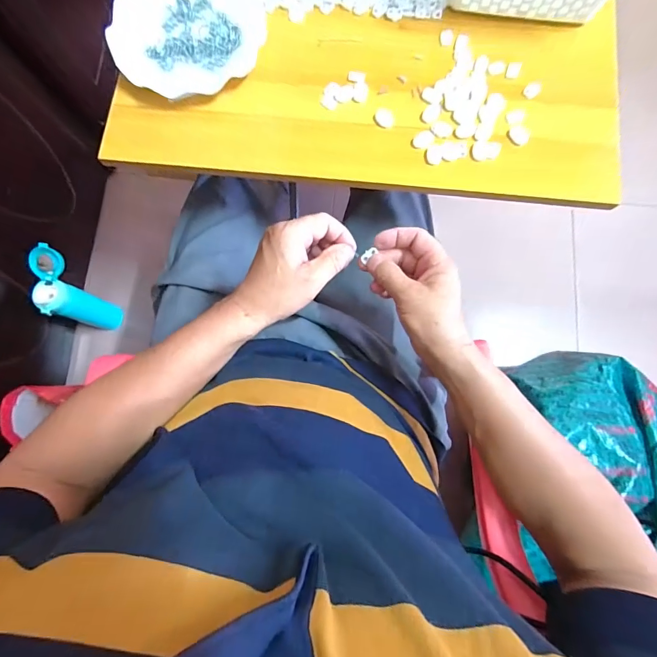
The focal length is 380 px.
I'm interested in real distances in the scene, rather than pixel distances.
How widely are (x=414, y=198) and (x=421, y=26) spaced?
201 mm

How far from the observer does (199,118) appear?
45.6 centimetres

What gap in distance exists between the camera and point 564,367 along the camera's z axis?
0.66 metres

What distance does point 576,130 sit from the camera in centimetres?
42.8

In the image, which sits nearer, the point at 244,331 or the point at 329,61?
the point at 244,331

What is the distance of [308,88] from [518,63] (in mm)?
250

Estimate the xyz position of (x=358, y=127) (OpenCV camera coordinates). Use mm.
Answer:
(36, -239, 453)

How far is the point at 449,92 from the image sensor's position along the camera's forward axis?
447mm

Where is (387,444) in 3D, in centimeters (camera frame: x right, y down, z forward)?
(5.0, 9.9, 32.4)

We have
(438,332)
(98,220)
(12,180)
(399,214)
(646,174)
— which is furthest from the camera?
(646,174)

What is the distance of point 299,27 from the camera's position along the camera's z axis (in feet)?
1.53

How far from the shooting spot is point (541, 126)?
0.43 metres

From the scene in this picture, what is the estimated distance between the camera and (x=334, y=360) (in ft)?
1.41

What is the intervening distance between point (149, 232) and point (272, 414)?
0.81 meters

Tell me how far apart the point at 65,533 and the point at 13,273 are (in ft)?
2.48

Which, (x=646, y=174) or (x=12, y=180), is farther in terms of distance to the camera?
(x=646, y=174)

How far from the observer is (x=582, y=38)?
18.17 inches

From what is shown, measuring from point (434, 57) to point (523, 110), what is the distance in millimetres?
125

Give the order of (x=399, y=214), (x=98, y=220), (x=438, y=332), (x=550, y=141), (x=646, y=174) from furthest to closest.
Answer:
(x=646, y=174), (x=98, y=220), (x=399, y=214), (x=550, y=141), (x=438, y=332)

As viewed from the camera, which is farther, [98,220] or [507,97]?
[98,220]

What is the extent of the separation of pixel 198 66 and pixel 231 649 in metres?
0.56

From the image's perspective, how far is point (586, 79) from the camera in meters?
0.45

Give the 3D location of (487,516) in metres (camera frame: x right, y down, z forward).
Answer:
(0.153, 0.181, 0.366)
